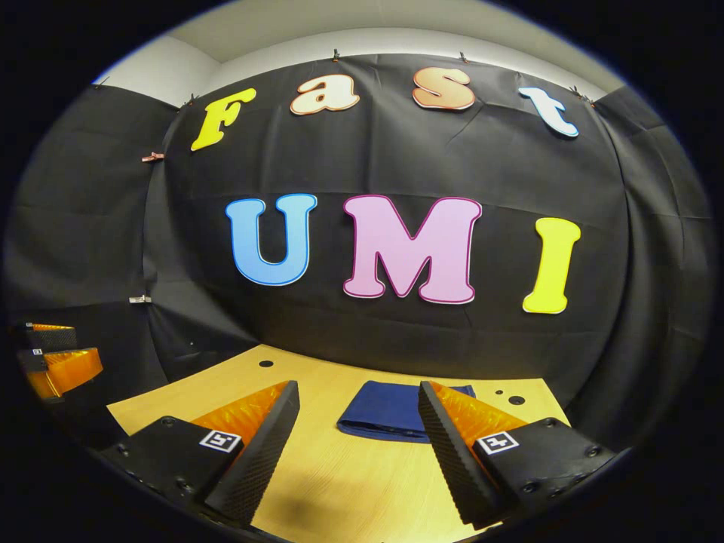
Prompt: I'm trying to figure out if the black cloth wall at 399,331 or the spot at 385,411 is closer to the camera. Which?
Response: spot at 385,411

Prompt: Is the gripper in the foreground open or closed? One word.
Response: Open

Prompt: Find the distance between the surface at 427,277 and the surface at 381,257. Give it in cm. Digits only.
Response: 13.4

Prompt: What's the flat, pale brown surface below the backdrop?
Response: A wooden tabletop

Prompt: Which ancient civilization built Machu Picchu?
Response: Machu Picchu was built by the Inca in the 15th century.

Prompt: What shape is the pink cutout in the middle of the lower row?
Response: A capital letter M

